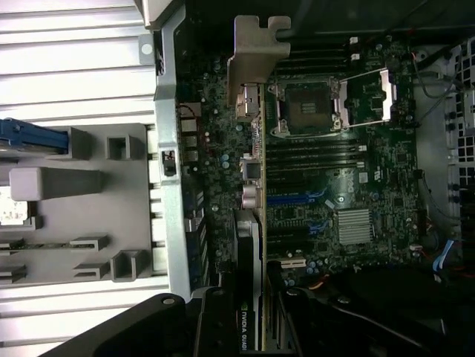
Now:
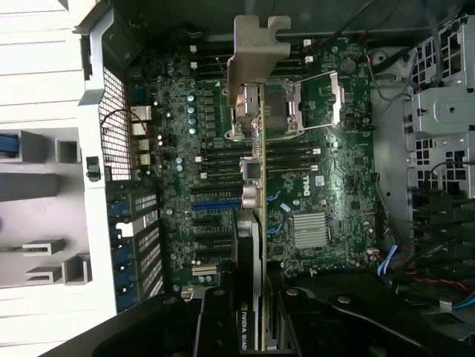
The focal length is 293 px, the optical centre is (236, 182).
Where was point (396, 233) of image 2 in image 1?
[439, 230]
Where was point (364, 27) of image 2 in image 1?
[409, 24]
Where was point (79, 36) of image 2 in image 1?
[151, 31]
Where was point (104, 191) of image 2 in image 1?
[179, 185]
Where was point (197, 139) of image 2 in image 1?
[242, 136]
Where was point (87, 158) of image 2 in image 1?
[163, 152]
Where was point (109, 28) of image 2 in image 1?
[180, 24]
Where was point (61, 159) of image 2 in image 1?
[110, 156]
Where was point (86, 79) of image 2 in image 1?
[157, 74]
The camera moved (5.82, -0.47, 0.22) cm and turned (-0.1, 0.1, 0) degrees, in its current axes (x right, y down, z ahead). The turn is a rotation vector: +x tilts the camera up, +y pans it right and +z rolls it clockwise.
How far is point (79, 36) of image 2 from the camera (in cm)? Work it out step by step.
Match in image 1: (151, 31)
Lens distortion: small
With the camera's turn undone = (151, 31) rotated by (0.1, -0.1, 0) degrees = (150, 30)
Parallax in x = 150 − 79 = 71 px
Pixels from centre = 150 − 236 = -86 px
Depth = (focal length × move right − pixels from centre × move ahead) ÷ parallax = (293 × 5.82 − (-86) × 0.22) ÷ 71 = (1705.26 − (-18.92)) ÷ 71 = 1724.18 ÷ 71 = 24.3 cm
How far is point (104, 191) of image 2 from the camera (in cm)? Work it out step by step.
Match in image 1: (179, 185)
Lens distortion: small
With the camera's turn undone = (179, 185) rotated by (0.1, -0.1, 0) degrees = (178, 184)
Parallax in x = 178 − 104 = 74 px
Pixels from centre = 178 − 236 = -58 px
Depth = (focal length × move right − pixels from centre × move ahead) ÷ parallax = (293 × 5.82 − (-58) × 0.22) ÷ 74 = (1705.26 − (-12.76)) ÷ 74 = 1718.02 ÷ 74 = 23.2 cm
